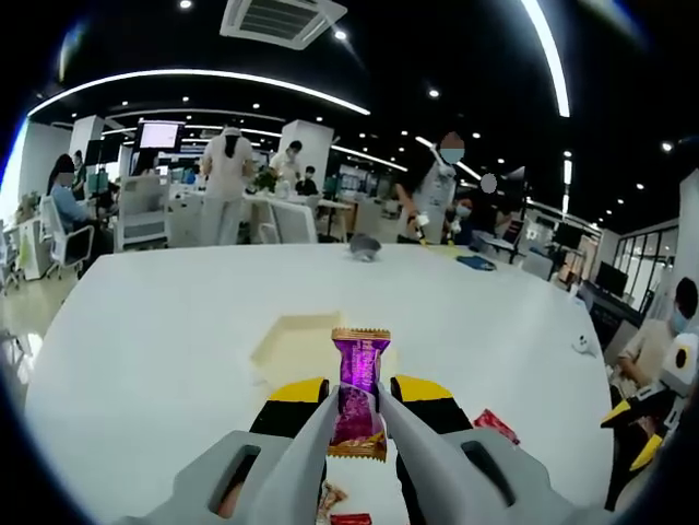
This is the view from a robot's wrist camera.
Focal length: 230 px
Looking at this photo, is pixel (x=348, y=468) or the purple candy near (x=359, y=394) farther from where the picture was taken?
pixel (x=348, y=468)
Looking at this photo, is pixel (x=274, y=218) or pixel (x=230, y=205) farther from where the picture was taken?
pixel (x=230, y=205)
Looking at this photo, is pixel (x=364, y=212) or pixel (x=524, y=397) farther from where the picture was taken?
pixel (x=364, y=212)
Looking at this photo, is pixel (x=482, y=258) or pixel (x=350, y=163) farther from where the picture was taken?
pixel (x=350, y=163)
